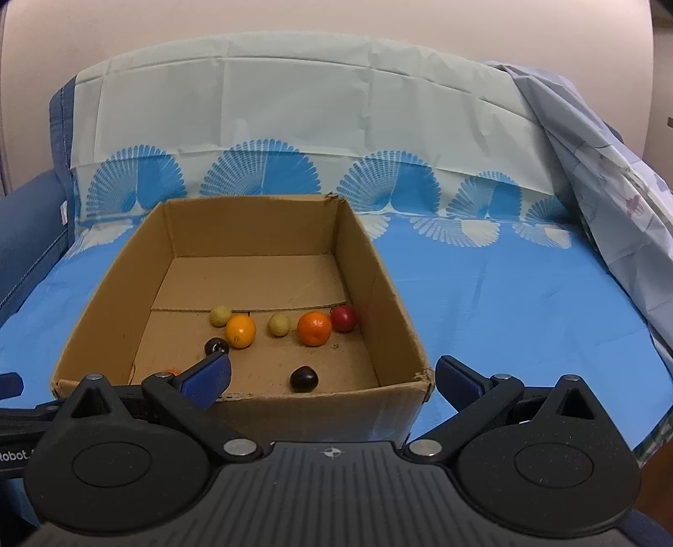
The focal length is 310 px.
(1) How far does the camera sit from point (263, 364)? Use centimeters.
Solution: The depth is 32.2cm.
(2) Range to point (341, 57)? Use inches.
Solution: 22.5in, roughly.
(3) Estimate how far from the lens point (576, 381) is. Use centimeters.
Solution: 7.3cm or so.
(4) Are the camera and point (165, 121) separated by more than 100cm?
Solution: nope
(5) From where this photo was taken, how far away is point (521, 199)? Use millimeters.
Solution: 774mm.
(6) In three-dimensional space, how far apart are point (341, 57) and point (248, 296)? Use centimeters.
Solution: It's about 55.8cm.
